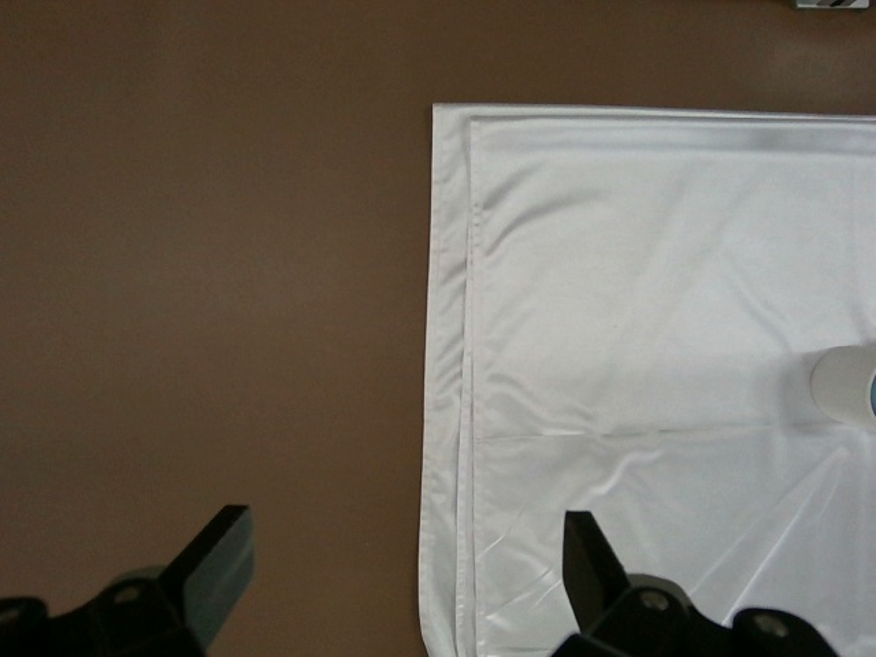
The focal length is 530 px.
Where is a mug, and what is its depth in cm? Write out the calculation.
Position in the image: (841, 389)
Edges: (842, 346), (842, 422)
Apparent size = 422 − 346 = 76 px
Real size ≈ 8.2 cm
Depth = focal length × real size ÷ apparent size = 530 × 8.2 ÷ 76 = 57.2 cm
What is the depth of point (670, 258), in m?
0.592
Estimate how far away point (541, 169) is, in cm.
58.6
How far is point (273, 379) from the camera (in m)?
0.588
